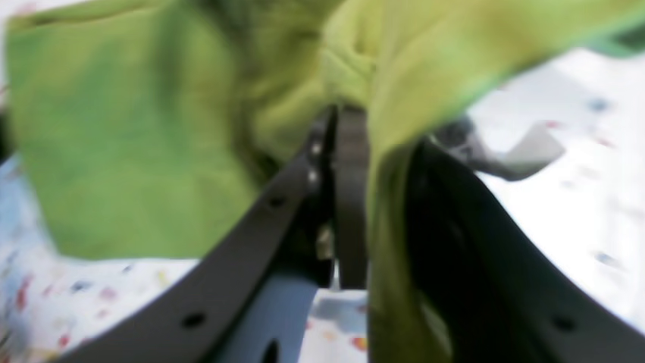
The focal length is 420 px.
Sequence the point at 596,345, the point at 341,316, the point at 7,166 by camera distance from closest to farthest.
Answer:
the point at 596,345
the point at 341,316
the point at 7,166

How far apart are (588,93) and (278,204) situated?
0.181 meters

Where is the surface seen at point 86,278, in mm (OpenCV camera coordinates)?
(-172, 72, 333)

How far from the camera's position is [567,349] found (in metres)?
0.050

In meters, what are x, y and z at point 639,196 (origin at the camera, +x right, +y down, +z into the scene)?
(0.160, 0.008, 0.190)

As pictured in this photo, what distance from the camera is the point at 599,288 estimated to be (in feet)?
0.671

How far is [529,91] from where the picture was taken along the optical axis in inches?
7.89

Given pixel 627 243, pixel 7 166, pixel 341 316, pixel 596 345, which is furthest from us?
pixel 7 166

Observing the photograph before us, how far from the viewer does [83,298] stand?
33.8cm

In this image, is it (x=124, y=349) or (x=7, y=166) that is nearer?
(x=124, y=349)

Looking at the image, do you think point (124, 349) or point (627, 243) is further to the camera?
point (627, 243)

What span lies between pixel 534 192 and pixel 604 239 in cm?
4.3

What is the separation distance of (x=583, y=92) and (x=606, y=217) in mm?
65

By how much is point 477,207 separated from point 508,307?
25mm

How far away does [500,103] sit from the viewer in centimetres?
20.6

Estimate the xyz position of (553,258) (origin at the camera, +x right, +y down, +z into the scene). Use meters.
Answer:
(0.125, 0.042, 0.211)

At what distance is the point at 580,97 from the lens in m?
0.192

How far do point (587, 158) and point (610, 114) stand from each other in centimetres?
2.4

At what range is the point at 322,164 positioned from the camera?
3.79 inches

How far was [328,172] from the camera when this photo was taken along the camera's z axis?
96mm

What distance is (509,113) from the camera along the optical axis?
20.5 centimetres
